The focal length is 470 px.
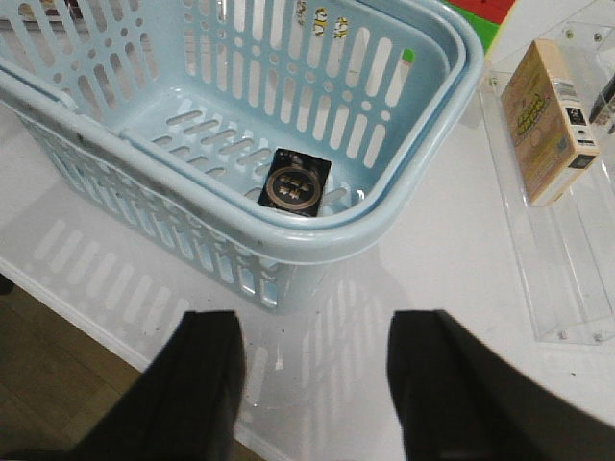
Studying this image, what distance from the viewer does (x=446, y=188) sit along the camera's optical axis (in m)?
0.49

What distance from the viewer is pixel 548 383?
388 millimetres

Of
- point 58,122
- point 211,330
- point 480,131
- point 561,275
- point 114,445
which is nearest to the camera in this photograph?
point 114,445

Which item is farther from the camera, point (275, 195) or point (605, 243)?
point (605, 243)

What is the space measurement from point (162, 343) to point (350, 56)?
27.0 cm

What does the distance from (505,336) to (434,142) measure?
22.4 centimetres

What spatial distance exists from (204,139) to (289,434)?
289 millimetres

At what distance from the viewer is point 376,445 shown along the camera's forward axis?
0.35 metres

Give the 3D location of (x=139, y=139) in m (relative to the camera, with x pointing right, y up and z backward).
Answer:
(-0.084, 0.041, -0.243)

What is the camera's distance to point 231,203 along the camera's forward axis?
0.22 metres

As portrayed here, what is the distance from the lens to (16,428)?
103.0 cm

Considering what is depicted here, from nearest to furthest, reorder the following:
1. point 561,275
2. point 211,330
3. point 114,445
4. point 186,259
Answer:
point 114,445 → point 211,330 → point 186,259 → point 561,275

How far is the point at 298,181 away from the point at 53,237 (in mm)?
218

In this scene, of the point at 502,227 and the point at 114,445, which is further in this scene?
the point at 502,227

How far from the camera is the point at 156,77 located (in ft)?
1.60

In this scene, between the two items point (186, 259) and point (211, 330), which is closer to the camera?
point (211, 330)

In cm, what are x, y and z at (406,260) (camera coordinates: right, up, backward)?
(9.5, -3.8, -43.7)

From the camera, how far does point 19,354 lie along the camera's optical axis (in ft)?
3.65

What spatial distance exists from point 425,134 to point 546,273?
0.26m

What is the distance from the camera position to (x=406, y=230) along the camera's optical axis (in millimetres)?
455

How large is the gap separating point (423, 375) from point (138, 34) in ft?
1.44

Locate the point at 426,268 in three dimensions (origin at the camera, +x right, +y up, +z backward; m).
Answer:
(0.112, -0.045, -0.435)

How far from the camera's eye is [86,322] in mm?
376
